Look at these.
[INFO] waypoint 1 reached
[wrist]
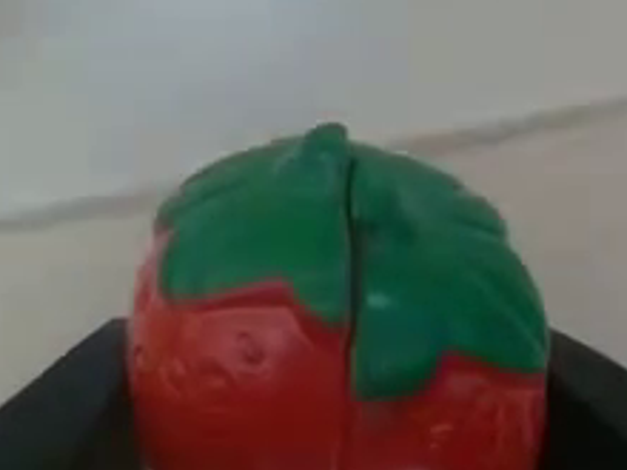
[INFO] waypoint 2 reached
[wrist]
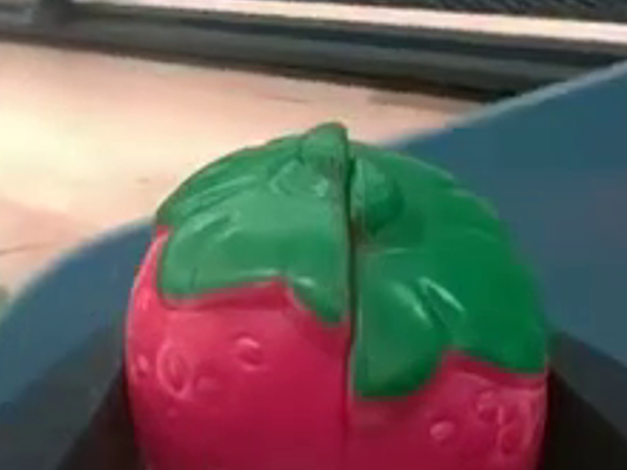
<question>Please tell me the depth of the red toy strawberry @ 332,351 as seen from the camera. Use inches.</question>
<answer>3.1 inches</answer>
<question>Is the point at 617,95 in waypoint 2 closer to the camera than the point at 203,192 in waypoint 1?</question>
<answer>no</answer>
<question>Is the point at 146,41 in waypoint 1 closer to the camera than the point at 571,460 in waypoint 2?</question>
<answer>no</answer>
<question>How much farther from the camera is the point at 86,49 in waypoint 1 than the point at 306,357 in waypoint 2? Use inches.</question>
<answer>2.6 inches</answer>
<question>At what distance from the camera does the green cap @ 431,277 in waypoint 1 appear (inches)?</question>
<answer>3.2 inches</answer>
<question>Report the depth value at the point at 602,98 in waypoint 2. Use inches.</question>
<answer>7.9 inches</answer>
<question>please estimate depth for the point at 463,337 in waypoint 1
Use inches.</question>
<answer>3.2 inches</answer>
